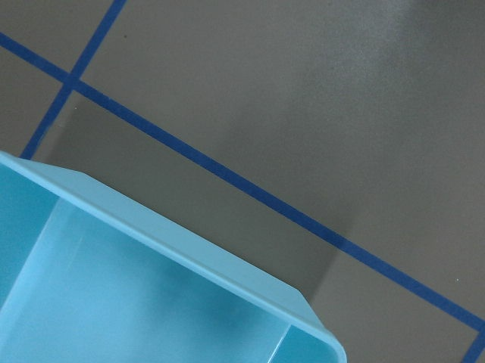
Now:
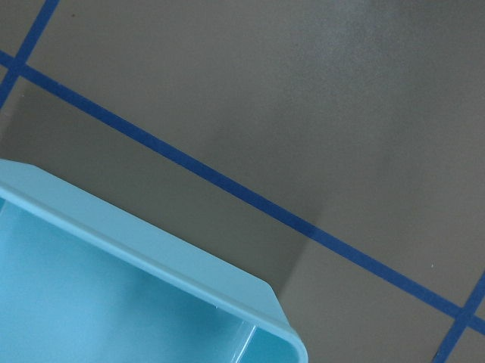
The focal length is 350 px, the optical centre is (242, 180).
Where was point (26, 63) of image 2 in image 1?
[80, 78]
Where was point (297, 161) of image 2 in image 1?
[328, 175]
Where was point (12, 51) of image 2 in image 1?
[68, 68]
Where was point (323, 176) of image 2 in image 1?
[353, 190]
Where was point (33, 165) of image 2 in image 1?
[83, 172]
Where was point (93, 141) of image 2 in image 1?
[138, 151]
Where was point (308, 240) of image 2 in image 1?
[337, 252]
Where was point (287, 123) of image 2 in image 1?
[320, 139]
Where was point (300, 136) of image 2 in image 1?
[332, 152]
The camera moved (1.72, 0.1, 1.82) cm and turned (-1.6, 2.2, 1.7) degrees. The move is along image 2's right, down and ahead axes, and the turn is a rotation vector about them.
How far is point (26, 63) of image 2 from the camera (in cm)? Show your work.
Same point in image 1: (80, 78)
Lens distortion: small
Corrected for the turn = (80, 78) rotated by (1.6, -2.2, -1.7) degrees = (59, 70)
Disparity in x = 59 - 26 = 33 px
Pixels from centre = 59 - 242 = -183 px
Depth = (focal length · move right - pixels from centre · move ahead) / disparity = (350 · 1.72 - (-183) · 1.82) / 33 = (602 - (-333.06)) / 33 = 935.06 / 33 = 28.3 cm
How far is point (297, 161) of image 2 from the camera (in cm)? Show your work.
Same point in image 1: (328, 175)
Lens distortion: small
Corrected for the turn = (328, 175) rotated by (1.6, -2.2, -1.7) degrees = (314, 163)
Disparity in x = 314 - 297 = 17 px
Pixels from centre = 314 - 242 = 72 px
Depth = (focal length · move right - pixels from centre · move ahead) / disparity = (350 · 1.72 - 72 · 1.82) / 17 = (602 - 131.04) / 17 = 470.96 / 17 = 27.7 cm
